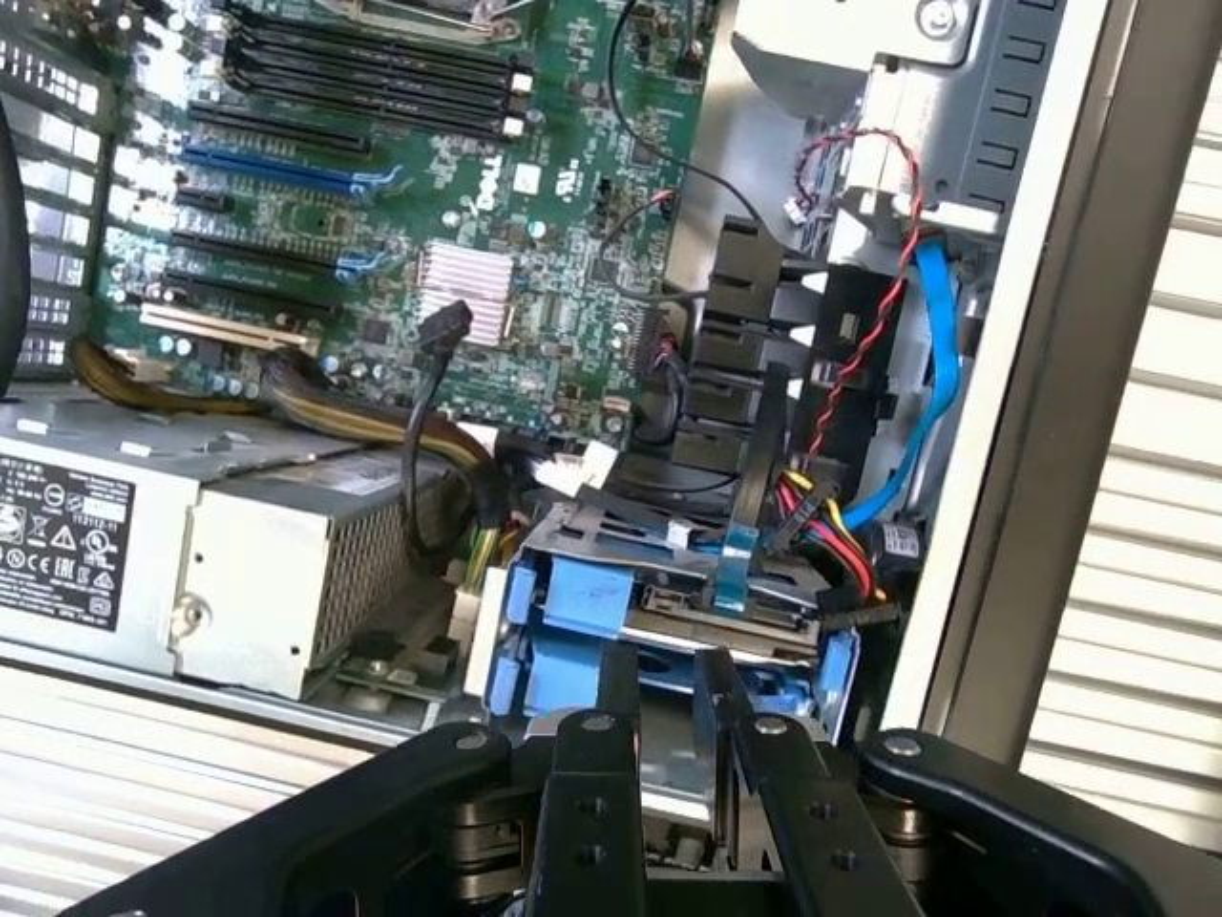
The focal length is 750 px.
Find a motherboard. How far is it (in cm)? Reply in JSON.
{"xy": [337, 170], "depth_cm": 36.9}
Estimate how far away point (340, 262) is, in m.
0.364
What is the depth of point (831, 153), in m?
0.328
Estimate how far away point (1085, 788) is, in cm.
41.0
